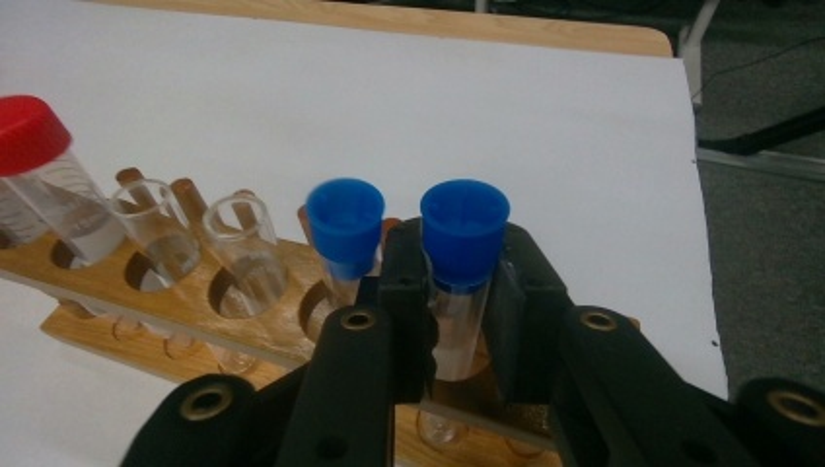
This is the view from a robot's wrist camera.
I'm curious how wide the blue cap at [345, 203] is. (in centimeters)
1.2 cm
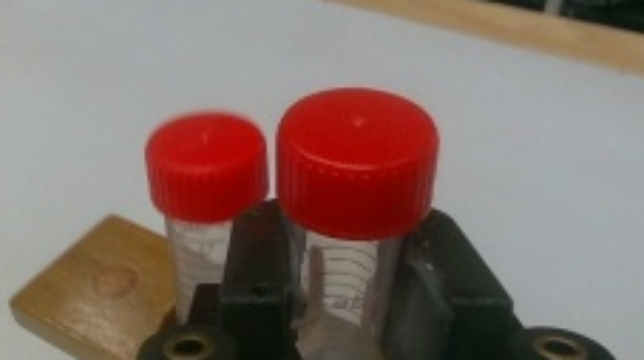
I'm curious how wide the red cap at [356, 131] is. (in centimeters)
1.7 cm
